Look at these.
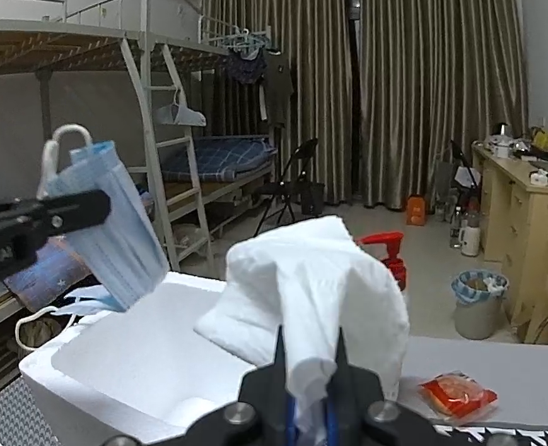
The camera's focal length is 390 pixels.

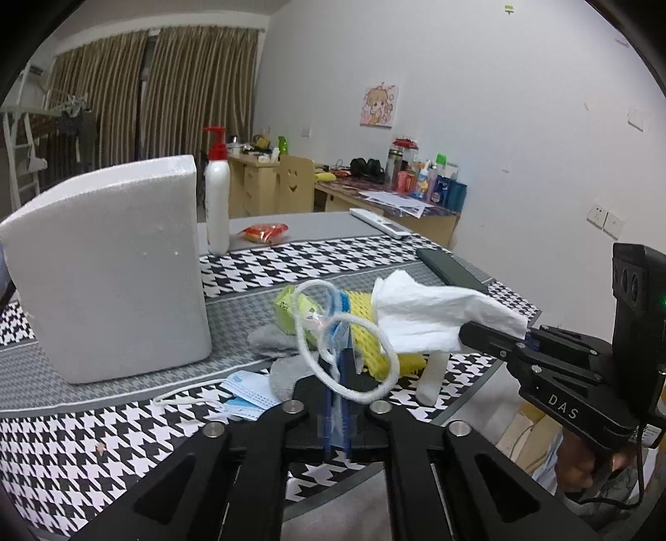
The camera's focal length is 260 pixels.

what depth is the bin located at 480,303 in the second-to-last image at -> Measured from the camera, the bin located at 480,303 in the second-to-last image is 153 cm away.
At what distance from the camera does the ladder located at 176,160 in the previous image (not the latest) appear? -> From where the picture was taken, the ladder located at 176,160 in the previous image (not the latest) is about 344 cm away.
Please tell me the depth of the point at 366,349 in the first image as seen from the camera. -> The point at 366,349 in the first image has a depth from the camera of 14 cm.
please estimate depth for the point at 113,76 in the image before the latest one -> The point at 113,76 in the image before the latest one has a depth from the camera of 292 cm.
